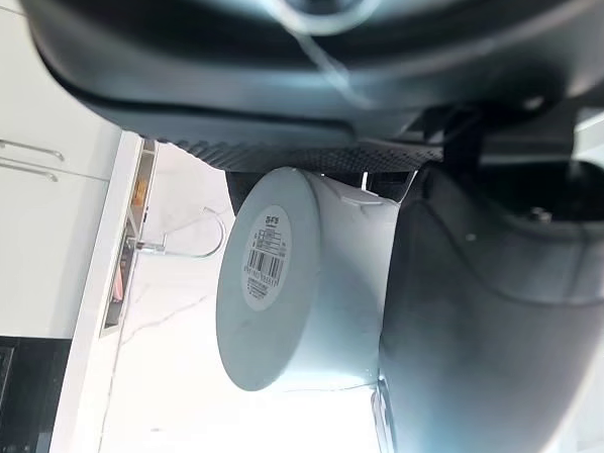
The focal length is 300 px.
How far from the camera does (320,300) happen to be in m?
0.07

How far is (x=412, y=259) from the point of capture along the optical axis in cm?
5.9

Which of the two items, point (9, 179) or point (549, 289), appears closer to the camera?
point (549, 289)

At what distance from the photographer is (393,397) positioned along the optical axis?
0.07 metres

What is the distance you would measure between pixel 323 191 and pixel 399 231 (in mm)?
24

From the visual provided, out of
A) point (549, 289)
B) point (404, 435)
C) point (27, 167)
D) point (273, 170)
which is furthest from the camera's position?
point (27, 167)

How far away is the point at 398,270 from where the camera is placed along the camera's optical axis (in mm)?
63

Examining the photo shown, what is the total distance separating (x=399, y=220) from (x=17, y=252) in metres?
0.99

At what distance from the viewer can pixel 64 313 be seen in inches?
29.92

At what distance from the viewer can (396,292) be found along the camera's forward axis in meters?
0.06

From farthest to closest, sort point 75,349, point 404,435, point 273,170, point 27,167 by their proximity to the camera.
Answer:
point 27,167 > point 75,349 > point 273,170 > point 404,435

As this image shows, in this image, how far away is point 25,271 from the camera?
75.3cm

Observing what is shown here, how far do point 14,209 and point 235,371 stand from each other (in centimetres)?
96.9

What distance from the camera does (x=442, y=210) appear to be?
52 millimetres

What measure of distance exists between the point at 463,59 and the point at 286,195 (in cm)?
5.3

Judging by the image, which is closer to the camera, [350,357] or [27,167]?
[350,357]

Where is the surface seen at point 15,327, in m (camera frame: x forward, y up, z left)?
(0.722, -0.236, 0.669)

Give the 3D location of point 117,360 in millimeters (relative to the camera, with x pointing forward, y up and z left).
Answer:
(1229, -542, 742)

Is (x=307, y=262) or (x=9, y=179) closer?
(x=307, y=262)

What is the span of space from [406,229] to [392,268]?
1.0 centimetres

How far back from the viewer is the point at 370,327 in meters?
0.07

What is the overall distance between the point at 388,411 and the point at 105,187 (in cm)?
97.5

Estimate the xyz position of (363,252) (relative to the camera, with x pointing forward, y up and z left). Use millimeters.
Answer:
(74, -6, -15)
